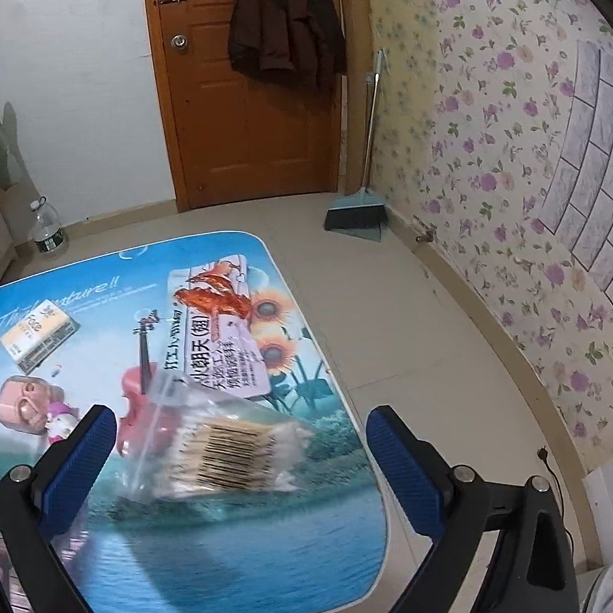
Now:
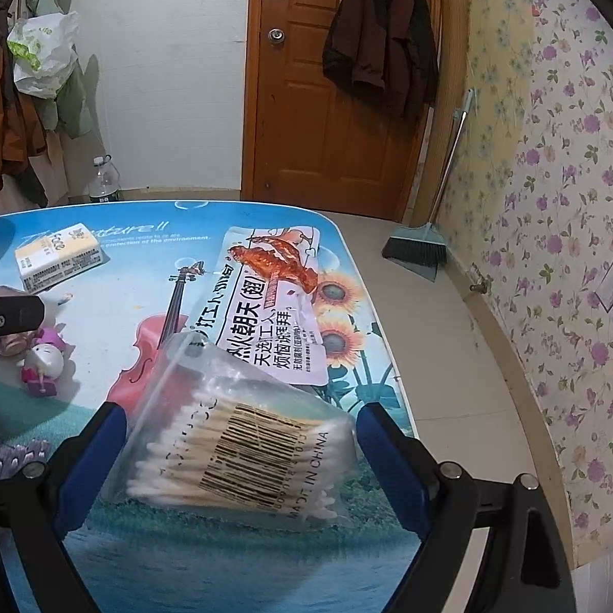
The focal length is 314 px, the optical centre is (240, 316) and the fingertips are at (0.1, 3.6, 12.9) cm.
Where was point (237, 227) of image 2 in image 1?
[176, 271]
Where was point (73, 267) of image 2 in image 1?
[54, 342]
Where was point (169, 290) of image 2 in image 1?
[136, 343]
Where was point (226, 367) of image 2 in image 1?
[197, 398]
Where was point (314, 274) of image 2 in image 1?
[246, 299]
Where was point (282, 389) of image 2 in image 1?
[240, 405]
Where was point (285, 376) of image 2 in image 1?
[239, 393]
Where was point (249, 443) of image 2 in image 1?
[223, 451]
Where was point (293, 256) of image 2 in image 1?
[226, 288]
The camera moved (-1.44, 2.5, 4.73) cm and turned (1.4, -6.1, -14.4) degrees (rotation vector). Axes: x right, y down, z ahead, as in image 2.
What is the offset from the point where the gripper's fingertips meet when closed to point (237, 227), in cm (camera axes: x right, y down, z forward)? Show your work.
In image 1: (176, 271)
Lens distortion: small
Without the rotation = (176, 271) rotated by (-1.4, 6.1, 14.4) degrees = (222, 269)
Shift in y = 269 − 227 = 42 px
Pixels from centre = 269 − 316 = -47 px
Depth = (focal length × move down − pixels from centre × move ahead) / shift = (314 × 2.5 − (-47) × 4.73) / 42 = (785 − (-222.31)) / 42 = 1007.31 / 42 = 24.0 cm
Right of the camera ≈ -0.3 cm
Down from the camera ≈ -7.0 cm
Offset = (right, down, depth) − fingertips = (-0.3, -7.0, 24.0) − (0.1, 3.6, 12.9) = (-0.4, -10.6, 11.1) cm
Is that point where the fingertips would close? no
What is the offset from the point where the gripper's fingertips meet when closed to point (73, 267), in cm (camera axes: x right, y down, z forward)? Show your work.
In image 1: (54, 342)
Lens distortion: significant, but it mostly cancels in the depth
Without the rotation = (54, 342) rotated by (-1.4, 6.1, 14.4) degrees = (95, 307)
Shift in y = 307 − 267 = 40 px
Pixels from centre = 307 − 316 = -9 px
Depth = (focal length × move down − pixels from centre × move ahead) / shift = (314 × 2.5 − (-9) × 4.73) / 40 = (785 − (-42.57)) / 40 = 827.57 / 40 = 20.7 cm
Right of the camera ≈ -12.4 cm
Down from the camera ≈ -3.6 cm
Offset = (right, down, depth) − fingertips = (-12.4, -3.6, 20.7) − (0.1, 3.6, 12.9) = (-12.5, -7.2, 7.8) cm
Is that point where the fingertips would close? no
